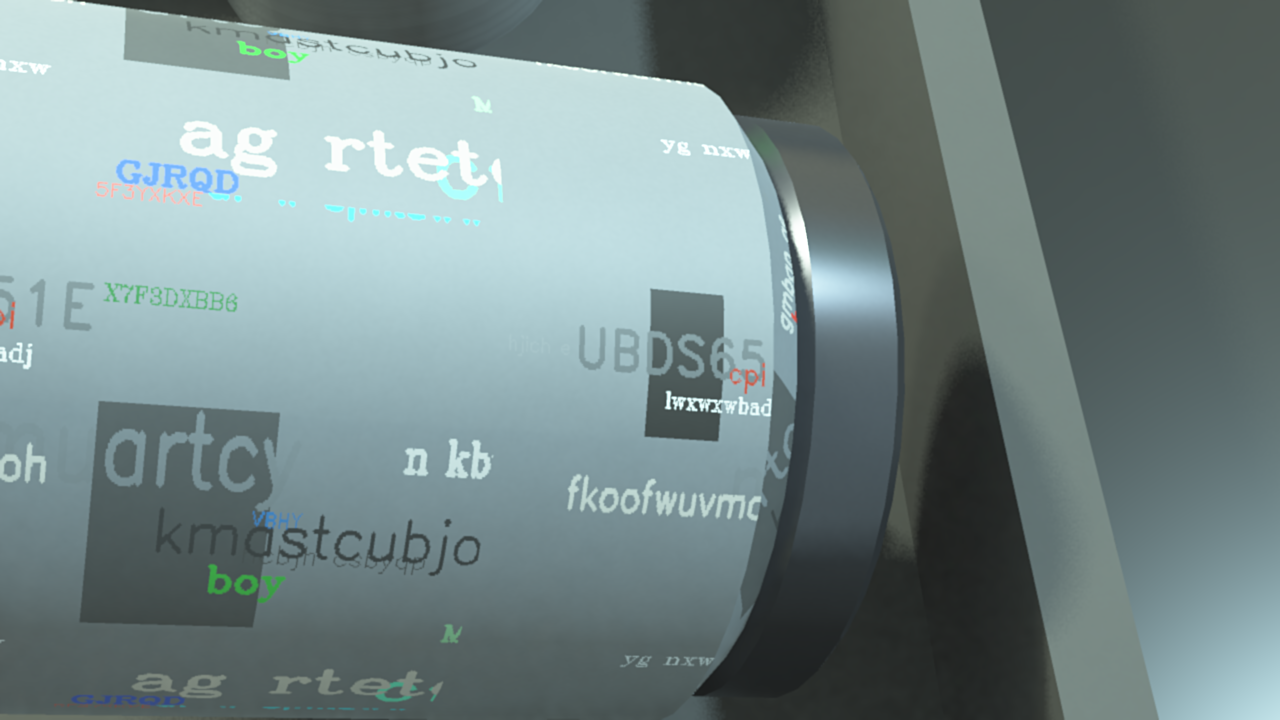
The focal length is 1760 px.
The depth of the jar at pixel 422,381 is 194 mm.
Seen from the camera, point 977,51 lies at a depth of 286 mm.
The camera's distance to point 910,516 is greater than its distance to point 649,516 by 113 mm.
